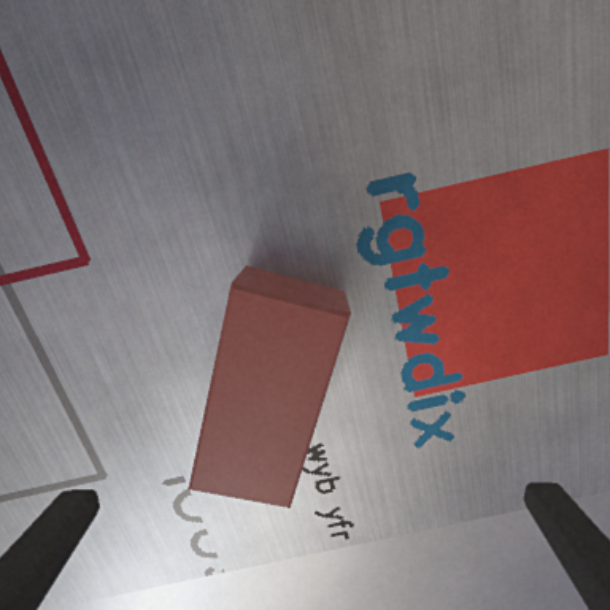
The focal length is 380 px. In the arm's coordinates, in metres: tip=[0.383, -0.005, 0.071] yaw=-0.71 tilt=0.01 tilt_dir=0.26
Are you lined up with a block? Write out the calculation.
Block: at (267, 386)
Going straight down, the gripper lands at: (315, 385)
Error right in the image ≈ -0.016 m
Error up in the image ≈ 0.000 m
Image right, in the arm's axes = (cos(yaw), sin(yaw)) = (cos(-0.71), sin(-0.71)) = (0.758, -0.652)
Image up, in the arm's axes = (-sin(yaw), cos(yaw)) = (0.652, 0.758)
Move = error right * image right + error up * image up = -0.016 * (0.758, -0.652) + 0.000 * (0.652, 0.758) = (-0.012, 0.010) m
Target = tip + move = (0.383, -0.005) + (-0.012, 0.010) = (0.371, 0.005) m
Distance to move = sqrt((-0.012)^2 + 0.010^2) = 0.016 m
Lined up (within 0.02 m)? 0.016 < 0.02, so yes
